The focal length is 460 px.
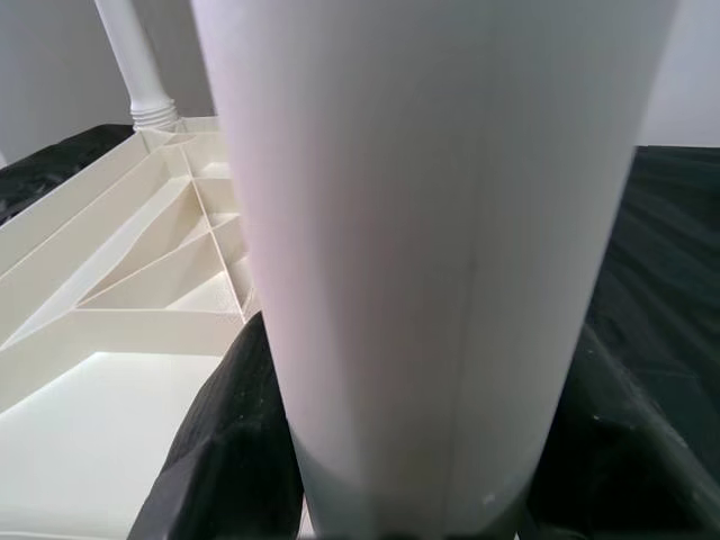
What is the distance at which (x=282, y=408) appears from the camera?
61mm

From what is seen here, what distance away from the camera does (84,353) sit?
23.3 centimetres

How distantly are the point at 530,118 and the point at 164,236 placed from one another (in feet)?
0.979

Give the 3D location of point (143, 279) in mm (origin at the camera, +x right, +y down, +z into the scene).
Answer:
(-120, 8, 251)

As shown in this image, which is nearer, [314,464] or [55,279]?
[314,464]

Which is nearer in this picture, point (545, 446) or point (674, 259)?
point (545, 446)

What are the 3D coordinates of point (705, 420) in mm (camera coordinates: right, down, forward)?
(138, 62, 180)

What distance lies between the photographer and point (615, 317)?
0.759 ft

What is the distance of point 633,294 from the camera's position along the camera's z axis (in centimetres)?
24.5

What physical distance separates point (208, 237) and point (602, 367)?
0.258 m

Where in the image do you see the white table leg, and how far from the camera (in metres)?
[449,226], 0.047 metres

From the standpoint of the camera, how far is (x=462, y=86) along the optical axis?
0.134ft

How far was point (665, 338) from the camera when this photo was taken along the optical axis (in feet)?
0.714

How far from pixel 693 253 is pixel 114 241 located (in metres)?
0.383

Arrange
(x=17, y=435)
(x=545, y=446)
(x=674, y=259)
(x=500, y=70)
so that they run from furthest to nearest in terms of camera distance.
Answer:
(x=674, y=259) > (x=17, y=435) > (x=545, y=446) > (x=500, y=70)

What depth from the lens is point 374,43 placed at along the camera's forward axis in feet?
0.130

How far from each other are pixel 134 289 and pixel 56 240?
0.091m

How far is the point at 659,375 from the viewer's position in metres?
0.200
